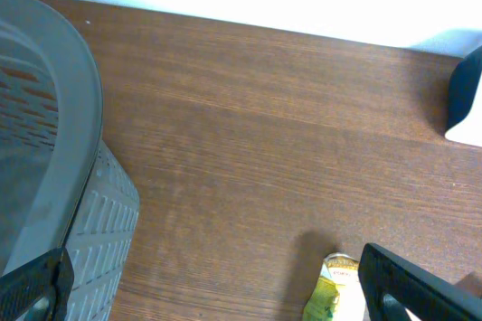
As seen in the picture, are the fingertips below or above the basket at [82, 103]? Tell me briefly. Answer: In the picture, the fingertips are below the basket at [82, 103].
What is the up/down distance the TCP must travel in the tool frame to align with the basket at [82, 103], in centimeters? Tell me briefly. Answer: Target offset 3.6 centimetres up.
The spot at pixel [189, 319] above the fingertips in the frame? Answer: No.
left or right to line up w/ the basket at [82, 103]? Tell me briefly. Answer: I'd say left.
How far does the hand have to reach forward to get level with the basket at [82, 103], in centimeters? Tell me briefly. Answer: Approx. 6.0 centimetres.
